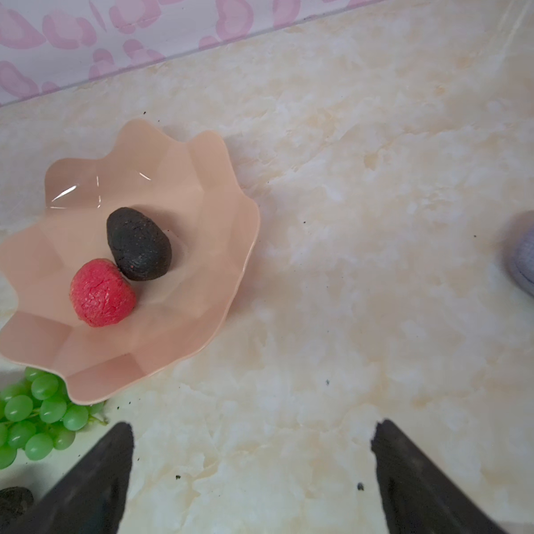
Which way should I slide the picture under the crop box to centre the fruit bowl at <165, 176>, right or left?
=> Right.
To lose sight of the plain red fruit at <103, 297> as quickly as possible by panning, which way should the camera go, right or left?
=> Right.
